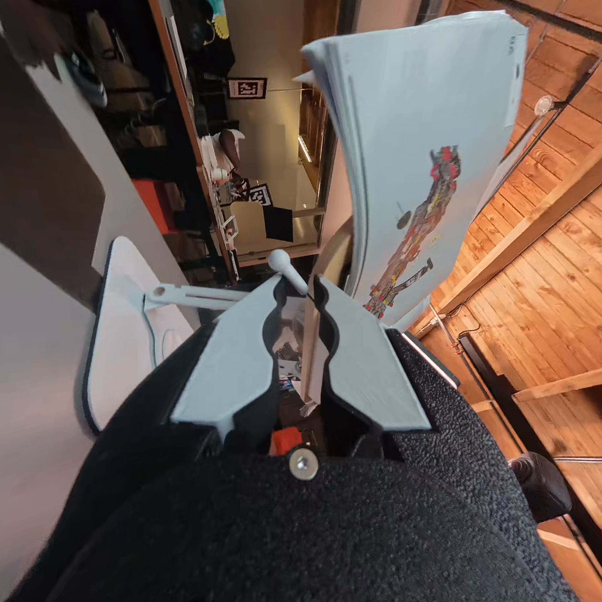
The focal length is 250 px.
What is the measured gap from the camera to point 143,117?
1329 mm

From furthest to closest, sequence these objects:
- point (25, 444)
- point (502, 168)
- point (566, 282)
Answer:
point (566, 282), point (502, 168), point (25, 444)

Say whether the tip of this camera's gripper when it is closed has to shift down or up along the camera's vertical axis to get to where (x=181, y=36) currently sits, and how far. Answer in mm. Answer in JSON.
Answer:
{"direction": "up", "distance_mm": 1584}

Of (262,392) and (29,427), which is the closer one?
(262,392)

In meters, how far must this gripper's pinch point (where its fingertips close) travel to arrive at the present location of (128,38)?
1.953

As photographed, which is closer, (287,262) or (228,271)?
(287,262)

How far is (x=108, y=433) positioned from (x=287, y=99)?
396.5cm

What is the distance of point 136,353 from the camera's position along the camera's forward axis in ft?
0.655

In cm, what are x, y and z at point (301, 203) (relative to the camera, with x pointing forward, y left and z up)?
(472.3, -0.9, 183.2)

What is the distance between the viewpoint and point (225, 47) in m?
1.772

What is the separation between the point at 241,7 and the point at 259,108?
2.696 ft

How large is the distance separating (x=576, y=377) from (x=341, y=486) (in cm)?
310.6

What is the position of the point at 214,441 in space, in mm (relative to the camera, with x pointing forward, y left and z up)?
(61, 21, -34)

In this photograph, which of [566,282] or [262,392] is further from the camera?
[566,282]

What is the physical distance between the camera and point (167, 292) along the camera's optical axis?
8.84 inches

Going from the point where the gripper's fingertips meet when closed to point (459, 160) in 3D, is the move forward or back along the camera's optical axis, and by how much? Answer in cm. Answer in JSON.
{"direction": "forward", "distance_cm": 2.4}

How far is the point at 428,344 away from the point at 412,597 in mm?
4694

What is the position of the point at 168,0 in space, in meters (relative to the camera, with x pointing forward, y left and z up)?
(1.184, 0.623, 1.411)

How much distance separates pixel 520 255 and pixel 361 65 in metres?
3.279

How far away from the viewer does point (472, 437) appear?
6.0 cm

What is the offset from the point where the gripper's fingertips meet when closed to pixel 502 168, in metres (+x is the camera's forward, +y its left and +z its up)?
(0.128, -0.224, 0.133)

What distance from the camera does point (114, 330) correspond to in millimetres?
176

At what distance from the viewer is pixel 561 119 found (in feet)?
6.727

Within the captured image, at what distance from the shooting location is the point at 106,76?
1.768 metres

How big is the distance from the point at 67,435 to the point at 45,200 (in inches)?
4.97

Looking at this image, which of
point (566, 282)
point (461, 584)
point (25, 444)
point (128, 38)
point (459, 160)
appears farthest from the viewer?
point (566, 282)

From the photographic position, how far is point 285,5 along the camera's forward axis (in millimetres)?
2468
